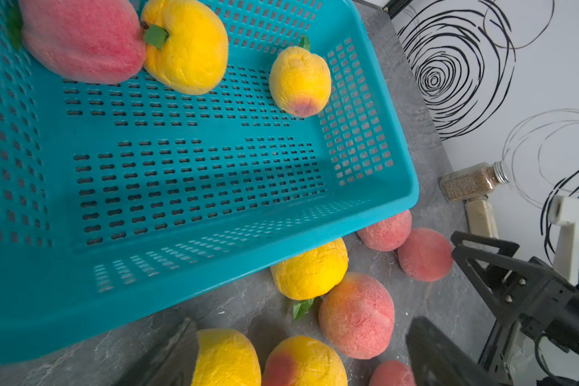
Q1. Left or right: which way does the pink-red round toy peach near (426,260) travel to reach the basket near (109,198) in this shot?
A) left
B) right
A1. A)

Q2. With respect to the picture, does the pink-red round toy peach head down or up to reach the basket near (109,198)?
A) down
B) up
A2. B)

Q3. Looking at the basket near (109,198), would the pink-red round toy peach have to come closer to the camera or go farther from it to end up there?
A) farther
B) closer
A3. B)

